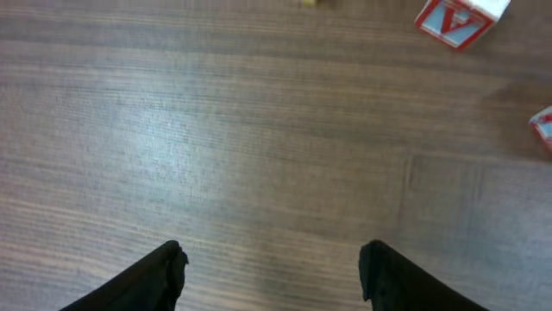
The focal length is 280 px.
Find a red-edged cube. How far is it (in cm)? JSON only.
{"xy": [456, 17], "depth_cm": 13.4}
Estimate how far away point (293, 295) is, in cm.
14.4
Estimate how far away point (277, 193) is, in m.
0.150
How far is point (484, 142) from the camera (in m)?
0.148
